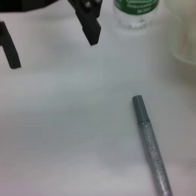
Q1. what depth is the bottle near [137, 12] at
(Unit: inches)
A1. 12 in.

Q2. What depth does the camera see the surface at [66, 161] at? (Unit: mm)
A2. 266 mm.

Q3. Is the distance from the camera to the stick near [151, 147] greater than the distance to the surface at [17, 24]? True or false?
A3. False.

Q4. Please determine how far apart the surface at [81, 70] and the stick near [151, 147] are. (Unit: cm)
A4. 13 cm.

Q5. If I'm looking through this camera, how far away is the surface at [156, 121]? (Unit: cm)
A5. 28 cm.

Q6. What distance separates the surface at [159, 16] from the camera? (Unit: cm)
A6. 35 cm.

